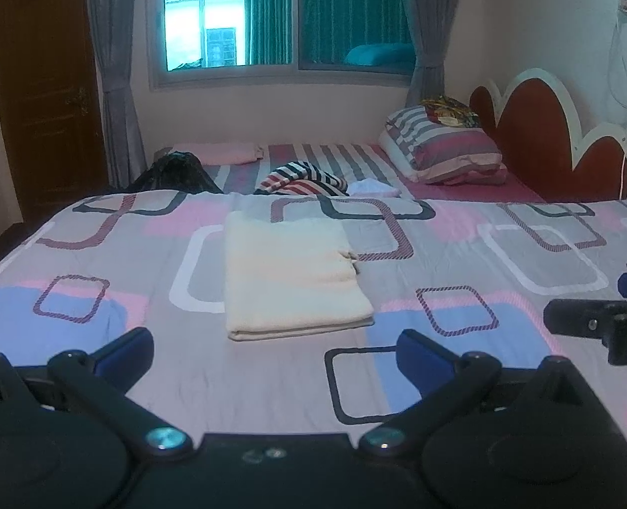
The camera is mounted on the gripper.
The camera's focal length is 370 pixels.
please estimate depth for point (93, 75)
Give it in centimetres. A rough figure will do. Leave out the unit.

177

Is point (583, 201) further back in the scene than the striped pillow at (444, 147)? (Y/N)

N

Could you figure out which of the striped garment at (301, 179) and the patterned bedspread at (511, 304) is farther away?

striped garment

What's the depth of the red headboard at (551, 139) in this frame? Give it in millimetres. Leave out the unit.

1455

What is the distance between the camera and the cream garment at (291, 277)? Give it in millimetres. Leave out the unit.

414

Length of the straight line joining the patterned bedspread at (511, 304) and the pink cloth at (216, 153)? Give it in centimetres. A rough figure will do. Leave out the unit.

181

